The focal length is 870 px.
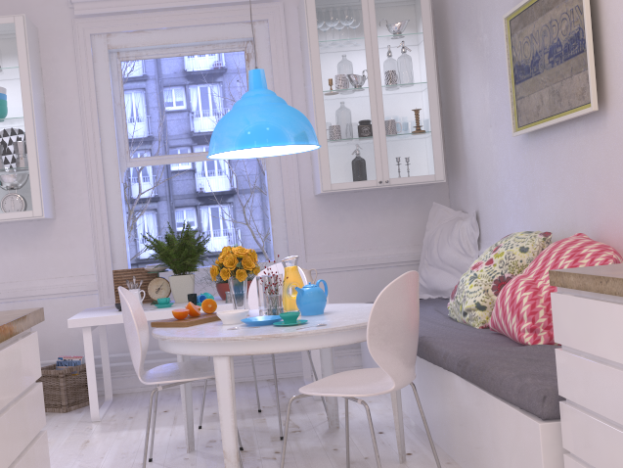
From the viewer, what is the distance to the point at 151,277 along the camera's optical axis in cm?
564

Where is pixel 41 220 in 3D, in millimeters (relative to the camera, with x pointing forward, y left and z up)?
(5856, 1859, 92)

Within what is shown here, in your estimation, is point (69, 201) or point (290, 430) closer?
point (290, 430)

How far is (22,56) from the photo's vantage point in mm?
5457

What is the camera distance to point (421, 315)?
4.84 metres

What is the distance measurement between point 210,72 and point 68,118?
105cm

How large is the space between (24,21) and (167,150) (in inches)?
50.8

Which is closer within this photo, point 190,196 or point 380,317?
point 380,317

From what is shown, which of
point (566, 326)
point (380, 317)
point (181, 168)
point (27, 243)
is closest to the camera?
point (566, 326)

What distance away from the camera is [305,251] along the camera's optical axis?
19.9ft

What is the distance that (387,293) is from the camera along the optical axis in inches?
117

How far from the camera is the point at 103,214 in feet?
19.4

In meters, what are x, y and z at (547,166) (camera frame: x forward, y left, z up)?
(4.38, -1.15, 0.33)

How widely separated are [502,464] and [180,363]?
5.24 feet

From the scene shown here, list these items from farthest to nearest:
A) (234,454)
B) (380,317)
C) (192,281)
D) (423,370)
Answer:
1. (192,281)
2. (423,370)
3. (234,454)
4. (380,317)

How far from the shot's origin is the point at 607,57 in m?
3.65

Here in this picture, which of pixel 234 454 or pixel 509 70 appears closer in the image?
pixel 234 454

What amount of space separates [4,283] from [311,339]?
10.6ft

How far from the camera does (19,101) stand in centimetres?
545

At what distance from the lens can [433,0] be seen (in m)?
6.14

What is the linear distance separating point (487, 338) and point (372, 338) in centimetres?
101

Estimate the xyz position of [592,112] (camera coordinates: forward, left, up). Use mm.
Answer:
(3717, -1160, 504)

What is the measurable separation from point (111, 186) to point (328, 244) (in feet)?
5.11
